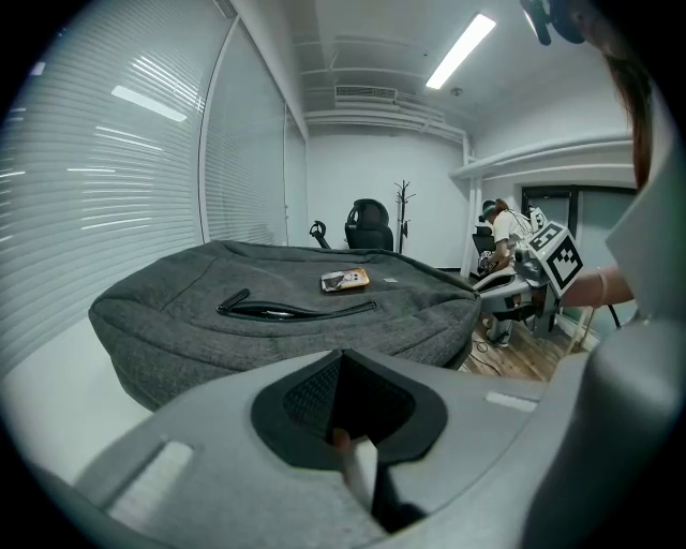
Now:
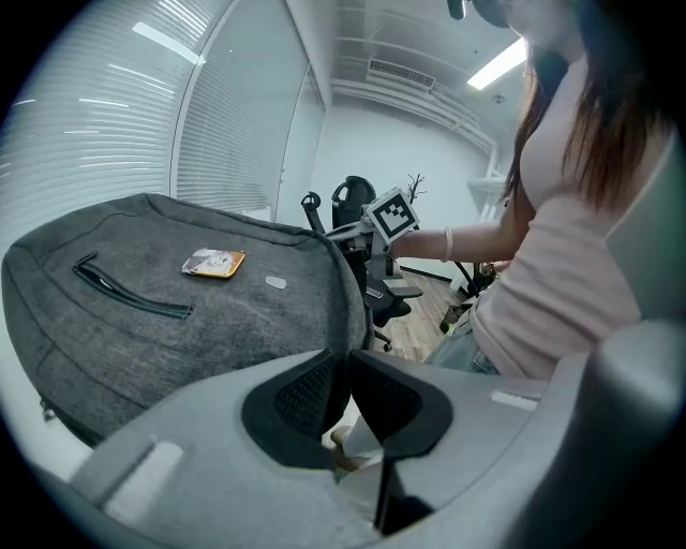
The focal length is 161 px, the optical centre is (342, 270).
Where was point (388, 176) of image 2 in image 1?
[380, 189]
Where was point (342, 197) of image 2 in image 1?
[356, 220]
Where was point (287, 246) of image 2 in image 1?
[365, 262]
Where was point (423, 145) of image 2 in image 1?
[400, 152]
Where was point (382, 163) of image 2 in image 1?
[367, 179]
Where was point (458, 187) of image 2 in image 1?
[441, 181]
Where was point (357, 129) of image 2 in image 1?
[337, 153]
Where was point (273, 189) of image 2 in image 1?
[281, 225]
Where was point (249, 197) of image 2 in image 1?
[260, 238]
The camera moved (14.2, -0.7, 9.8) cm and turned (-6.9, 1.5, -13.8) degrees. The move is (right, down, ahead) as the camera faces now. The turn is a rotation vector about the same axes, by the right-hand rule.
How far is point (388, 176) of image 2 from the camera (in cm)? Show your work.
Same point in image 1: (380, 189)
Lens distortion: too large to triangulate
Estimated depth ≈ 238.9 cm
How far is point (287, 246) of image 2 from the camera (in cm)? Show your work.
Same point in image 1: (365, 262)
Lens distortion: small
Without the rotation = (365, 262) rotated by (6.9, -1.5, 13.8) degrees = (365, 248)
Disparity in x = 365 − 287 = 78 px
Pixels from centre = 365 − 342 = 23 px
Depth = (focal length × move right − pixels from centre × move ahead) / disparity = (161 × 14.2 − 23 × 9.8) / 78 = (2286.2 − 225.4) / 78 = 2060.8 / 78 = 26.4 cm
